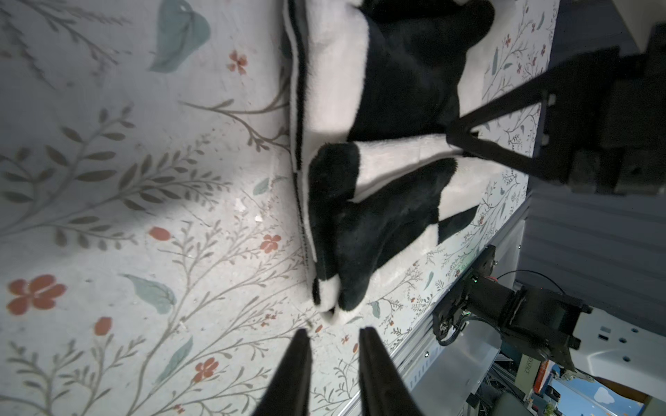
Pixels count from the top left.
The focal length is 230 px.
**Question:** What's the camera depth reading for pixel (180, 37) in centimeters? Just the number.
**Answer:** 10.6

**Question:** which one is more distant pixel (569, 51) or pixel (82, 166)
**Answer:** pixel (569, 51)

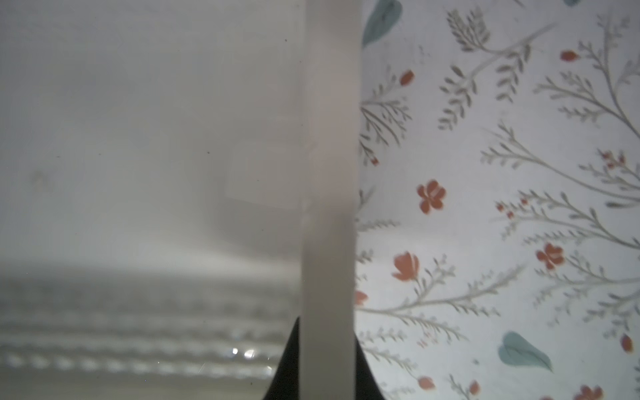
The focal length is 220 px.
**Question:** What's the camera depth reading for pixel (109, 219) in centimeters? Just the number.
**Answer:** 11.9

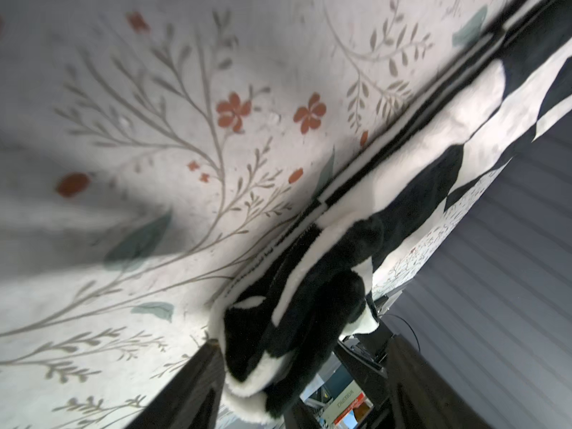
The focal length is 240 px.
**Question:** What's the camera depth reading for pixel (551, 154) in centimeters? Just the number.
**Answer:** 49.4

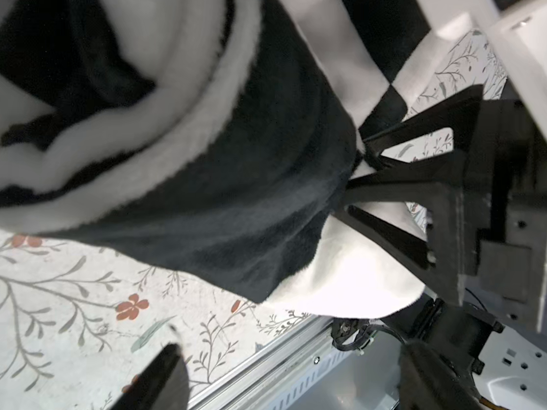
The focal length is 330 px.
**Question:** What's the camera depth reading for pixel (27, 283) in centimeters? Just the number.
**Answer:** 16.1

